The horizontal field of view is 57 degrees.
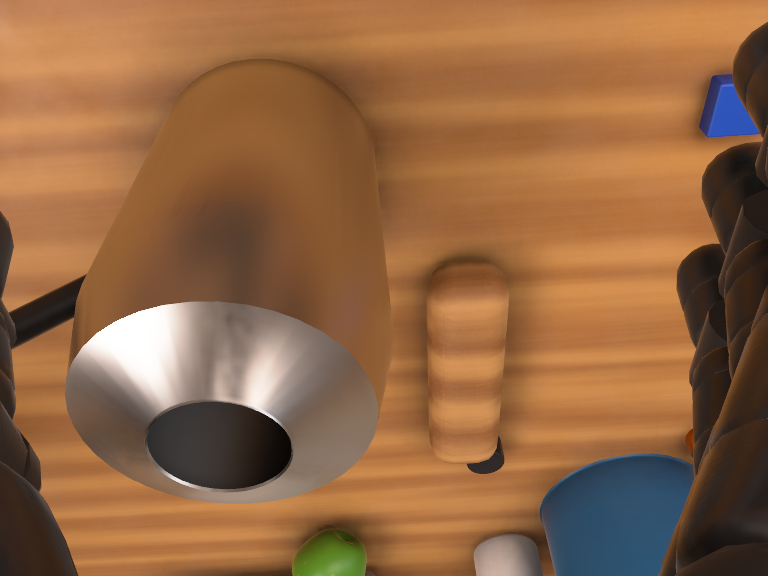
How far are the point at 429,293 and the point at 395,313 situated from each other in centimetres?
5.4

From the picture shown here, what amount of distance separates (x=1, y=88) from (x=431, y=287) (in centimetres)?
27.9

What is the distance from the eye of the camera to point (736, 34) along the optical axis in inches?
15.33

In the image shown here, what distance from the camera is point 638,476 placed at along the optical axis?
617mm

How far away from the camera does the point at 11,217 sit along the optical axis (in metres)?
0.448

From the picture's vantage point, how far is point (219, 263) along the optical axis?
248 millimetres

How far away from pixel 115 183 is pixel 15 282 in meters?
0.116

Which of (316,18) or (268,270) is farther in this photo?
(316,18)

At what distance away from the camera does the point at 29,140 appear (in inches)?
16.32

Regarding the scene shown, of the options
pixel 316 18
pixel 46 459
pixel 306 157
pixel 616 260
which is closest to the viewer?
pixel 306 157

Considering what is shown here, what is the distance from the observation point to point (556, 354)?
547mm

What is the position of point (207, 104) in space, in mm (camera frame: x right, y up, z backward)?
(-88, 91, -349)

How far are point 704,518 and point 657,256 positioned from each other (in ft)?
1.544

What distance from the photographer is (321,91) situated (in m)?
0.379

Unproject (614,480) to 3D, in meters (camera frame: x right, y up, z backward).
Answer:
(0.203, -0.170, -0.620)

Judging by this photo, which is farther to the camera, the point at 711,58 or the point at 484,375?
the point at 484,375

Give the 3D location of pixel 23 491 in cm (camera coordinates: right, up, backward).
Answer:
(-4.2, -2.3, -8.1)

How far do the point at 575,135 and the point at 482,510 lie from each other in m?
0.402

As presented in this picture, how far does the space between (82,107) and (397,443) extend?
1.203ft

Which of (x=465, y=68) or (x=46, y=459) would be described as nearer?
(x=465, y=68)

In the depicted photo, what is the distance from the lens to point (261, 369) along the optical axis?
0.246m

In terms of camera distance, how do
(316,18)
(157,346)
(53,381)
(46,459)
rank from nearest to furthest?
(157,346), (316,18), (53,381), (46,459)

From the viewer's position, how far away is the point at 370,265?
0.294m
